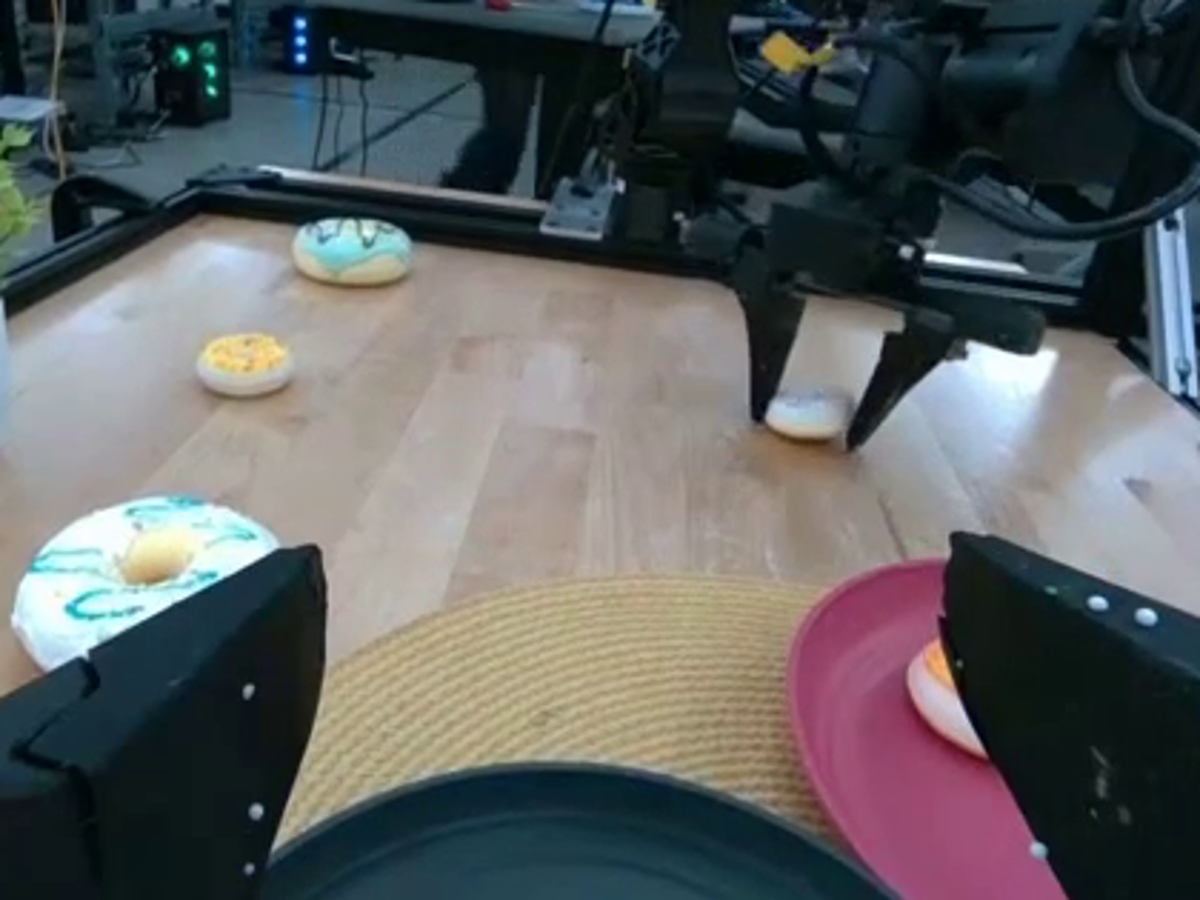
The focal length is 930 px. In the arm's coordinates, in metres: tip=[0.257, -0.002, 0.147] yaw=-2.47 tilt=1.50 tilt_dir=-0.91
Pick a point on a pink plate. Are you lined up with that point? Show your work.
Pink plate: pixel (918, 804)
Where the gripper would land, going straight down: below the picture
Gap right in the picture ≈ 0.122 m
Gap up in the picture ≈ 0.113 m
Picture right, in the arm's axes = (cos(yaw), sin(yaw)) = (cos(-2.47), sin(-2.47)) = (-0.783, -0.622)
Picture up, in the arm's axes = (-sin(yaw), cos(yaw)) = (0.622, -0.783)
Move = gap right * picture right + gap up * picture up = 0.122 * (-0.783, -0.622) + 0.113 * (0.622, -0.783) = (-0.025, -0.164) m
New position = tip + move = (0.257, -0.002) + (-0.025, -0.164) = (0.232, -0.166) m
Distance to move = sqrt((-0.025)^2 + (-0.164)^2) = 0.166 m
Lined up (within 0.02 m)? 0.166 >= 0.02, so no
